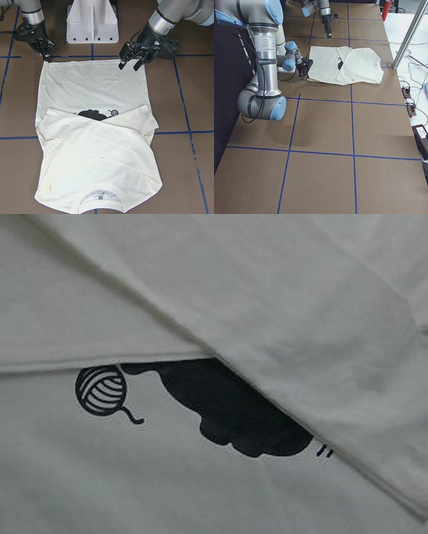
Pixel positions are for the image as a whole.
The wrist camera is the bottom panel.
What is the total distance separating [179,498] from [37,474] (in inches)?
3.46

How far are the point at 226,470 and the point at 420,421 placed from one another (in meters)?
0.181

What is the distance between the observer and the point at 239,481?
0.394m

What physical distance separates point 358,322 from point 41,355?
0.773 ft

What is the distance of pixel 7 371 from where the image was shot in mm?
314

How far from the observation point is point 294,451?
42.0 centimetres

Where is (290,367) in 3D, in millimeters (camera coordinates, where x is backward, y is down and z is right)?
(-419, -5, 50)

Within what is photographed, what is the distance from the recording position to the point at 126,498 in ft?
1.139

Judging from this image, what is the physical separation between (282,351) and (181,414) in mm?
87

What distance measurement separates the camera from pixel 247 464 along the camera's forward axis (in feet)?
1.305

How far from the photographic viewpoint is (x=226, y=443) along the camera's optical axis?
389 mm

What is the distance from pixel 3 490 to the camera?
0.310 metres

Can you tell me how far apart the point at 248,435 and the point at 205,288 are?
97 mm

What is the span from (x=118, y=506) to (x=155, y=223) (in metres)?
0.166

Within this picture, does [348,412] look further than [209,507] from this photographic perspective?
Yes

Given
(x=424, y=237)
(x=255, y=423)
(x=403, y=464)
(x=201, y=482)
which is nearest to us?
(x=201, y=482)

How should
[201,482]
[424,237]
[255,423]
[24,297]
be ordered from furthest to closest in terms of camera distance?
1. [424,237]
2. [255,423]
3. [201,482]
4. [24,297]

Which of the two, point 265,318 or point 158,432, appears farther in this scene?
point 265,318

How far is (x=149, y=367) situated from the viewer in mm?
361

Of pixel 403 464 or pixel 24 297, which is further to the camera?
pixel 403 464

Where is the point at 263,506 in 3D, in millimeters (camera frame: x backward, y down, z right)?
(-404, 84, 31)

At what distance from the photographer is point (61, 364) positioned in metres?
0.330

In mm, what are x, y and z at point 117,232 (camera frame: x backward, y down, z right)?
(-354, -82, -56)
